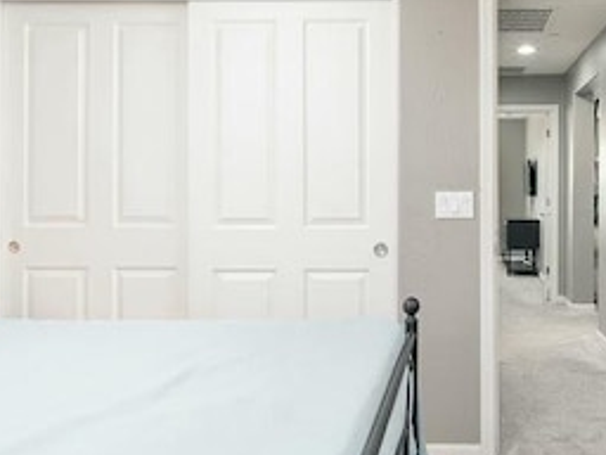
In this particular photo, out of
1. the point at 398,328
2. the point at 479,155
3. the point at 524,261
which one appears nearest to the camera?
the point at 398,328

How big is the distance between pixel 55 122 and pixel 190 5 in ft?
2.76

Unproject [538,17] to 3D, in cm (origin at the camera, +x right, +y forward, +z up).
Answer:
(178, 457, 158)

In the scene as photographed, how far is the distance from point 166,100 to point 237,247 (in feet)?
2.54

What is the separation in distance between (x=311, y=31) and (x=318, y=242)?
0.96 meters

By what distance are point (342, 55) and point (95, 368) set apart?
1.87 m

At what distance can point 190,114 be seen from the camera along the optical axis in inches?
121

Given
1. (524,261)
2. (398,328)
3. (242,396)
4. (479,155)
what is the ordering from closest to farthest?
(242,396)
(398,328)
(479,155)
(524,261)

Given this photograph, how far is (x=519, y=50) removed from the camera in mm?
5655

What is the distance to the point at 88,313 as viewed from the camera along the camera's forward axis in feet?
10.8

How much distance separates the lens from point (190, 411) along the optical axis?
1.23 meters

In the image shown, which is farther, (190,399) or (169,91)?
(169,91)

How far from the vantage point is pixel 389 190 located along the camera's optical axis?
114 inches

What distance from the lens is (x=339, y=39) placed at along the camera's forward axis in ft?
9.63

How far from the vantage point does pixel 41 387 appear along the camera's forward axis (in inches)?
56.4

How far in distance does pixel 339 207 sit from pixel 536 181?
22.6 feet

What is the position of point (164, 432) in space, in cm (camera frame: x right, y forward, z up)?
(-21, 113, -33)

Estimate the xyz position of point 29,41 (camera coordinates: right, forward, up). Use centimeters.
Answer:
(-122, 328, 87)

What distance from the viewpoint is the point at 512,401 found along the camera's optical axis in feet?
11.6

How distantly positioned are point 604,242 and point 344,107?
315 cm

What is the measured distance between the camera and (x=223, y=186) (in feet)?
10.1

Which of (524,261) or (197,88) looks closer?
(197,88)

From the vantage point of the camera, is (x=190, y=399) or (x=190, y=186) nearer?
(x=190, y=399)
